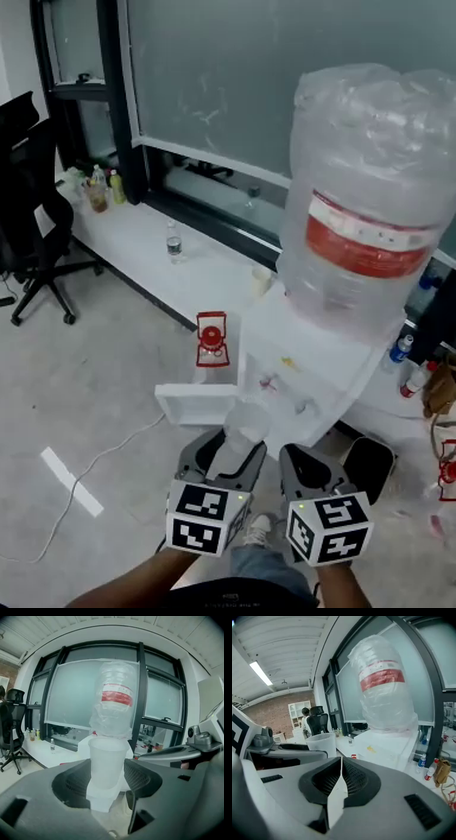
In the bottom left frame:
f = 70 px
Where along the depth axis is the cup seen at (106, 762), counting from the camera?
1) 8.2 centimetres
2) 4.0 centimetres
1)
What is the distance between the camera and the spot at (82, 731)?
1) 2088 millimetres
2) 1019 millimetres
2)
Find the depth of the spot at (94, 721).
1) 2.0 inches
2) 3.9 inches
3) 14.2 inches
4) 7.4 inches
3)
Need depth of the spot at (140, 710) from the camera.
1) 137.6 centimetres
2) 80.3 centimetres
2)
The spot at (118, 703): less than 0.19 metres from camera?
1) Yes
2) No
2)
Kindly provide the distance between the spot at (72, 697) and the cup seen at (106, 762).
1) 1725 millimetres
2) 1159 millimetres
2)
